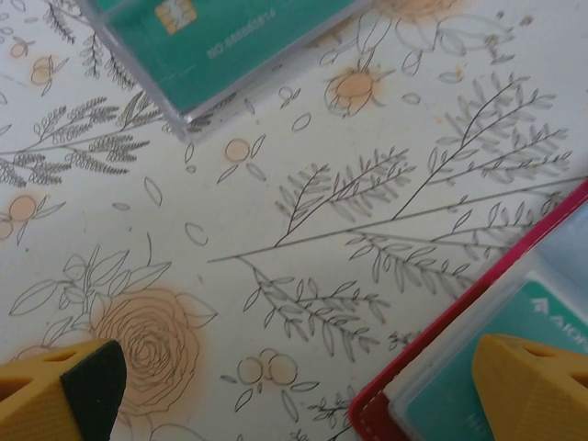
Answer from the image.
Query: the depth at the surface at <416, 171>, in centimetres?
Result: The camera is 12.2 centimetres from the surface at <416, 171>.
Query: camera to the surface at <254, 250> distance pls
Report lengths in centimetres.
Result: I'd say 12.5 centimetres.
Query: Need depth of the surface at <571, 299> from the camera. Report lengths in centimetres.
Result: I'd estimate 10.0 centimetres.
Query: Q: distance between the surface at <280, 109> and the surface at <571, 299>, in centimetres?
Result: My estimate is 11.0 centimetres.
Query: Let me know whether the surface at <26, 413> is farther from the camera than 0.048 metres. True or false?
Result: true
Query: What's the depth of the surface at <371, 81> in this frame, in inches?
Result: Close to 5.2 inches.
